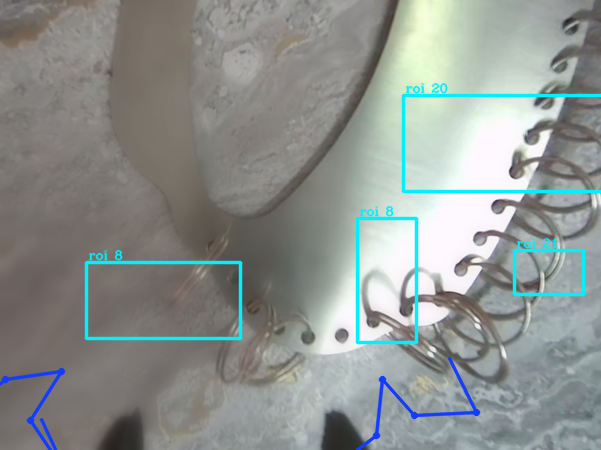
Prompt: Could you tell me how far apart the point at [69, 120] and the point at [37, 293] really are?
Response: 0.048 m

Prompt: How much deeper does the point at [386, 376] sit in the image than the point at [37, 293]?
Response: 0.020 m

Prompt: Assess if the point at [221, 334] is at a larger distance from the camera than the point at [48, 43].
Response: yes

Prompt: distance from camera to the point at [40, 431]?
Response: 0.139 m

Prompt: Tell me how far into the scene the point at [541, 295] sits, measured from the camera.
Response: 0.152 m

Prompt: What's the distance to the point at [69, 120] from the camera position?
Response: 0.122 m

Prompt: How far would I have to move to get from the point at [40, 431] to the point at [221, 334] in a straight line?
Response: 0.061 m

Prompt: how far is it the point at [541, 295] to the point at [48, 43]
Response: 0.155 m

